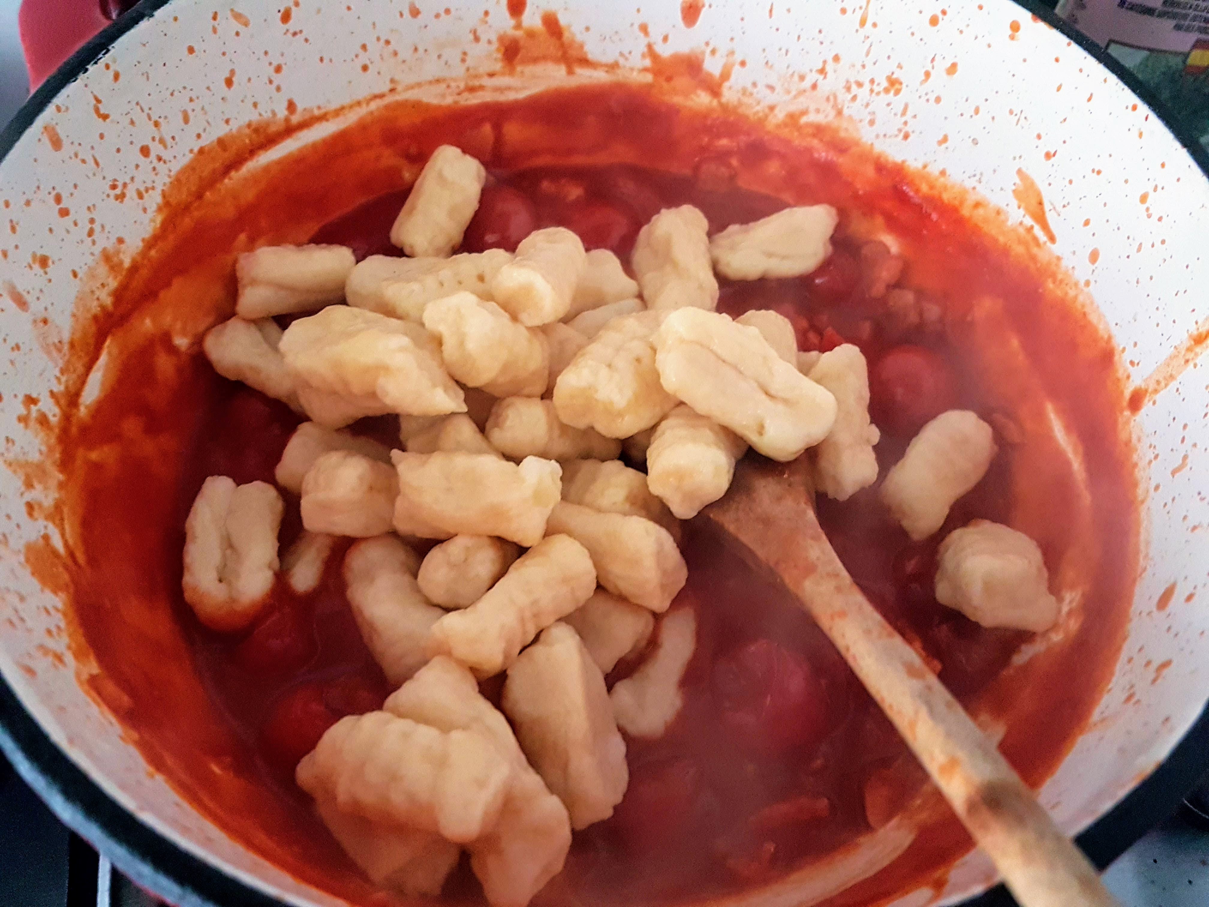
how wide the red sauce droplet @ column 1033, row 203 is (centimeters)? Leave out the unit.
=> 0.6
Can I get the width of the chunk of tomato @ column 770, row 698 (centimeters)? Leave out the unit.
=> 2.3
Check whether the pale gnocchi dumpling @ column 409, row 774 measures more than 3 centimeters from side to side. Yes or no?
=> no
What size is the pale gnocchi dumpling @ column 409, row 774 along its longest edge (centimeters)? Leave out the unit.
=> 3.7
